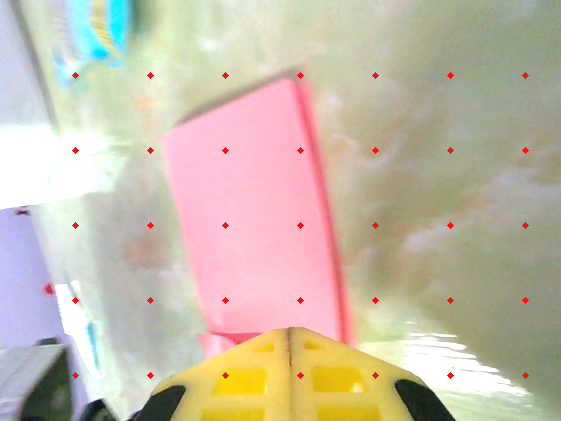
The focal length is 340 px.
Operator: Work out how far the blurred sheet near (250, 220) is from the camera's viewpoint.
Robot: 140 mm
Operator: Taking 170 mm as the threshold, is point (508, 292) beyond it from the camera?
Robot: No
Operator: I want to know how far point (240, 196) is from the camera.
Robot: 141 mm
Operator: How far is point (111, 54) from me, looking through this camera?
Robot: 165 mm
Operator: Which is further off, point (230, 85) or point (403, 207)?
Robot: Point (230, 85)
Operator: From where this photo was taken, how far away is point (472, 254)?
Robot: 81 mm
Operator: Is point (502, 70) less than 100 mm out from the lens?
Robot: Yes
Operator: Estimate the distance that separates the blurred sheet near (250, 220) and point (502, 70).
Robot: 97 mm
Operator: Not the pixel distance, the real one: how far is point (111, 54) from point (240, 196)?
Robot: 99 mm
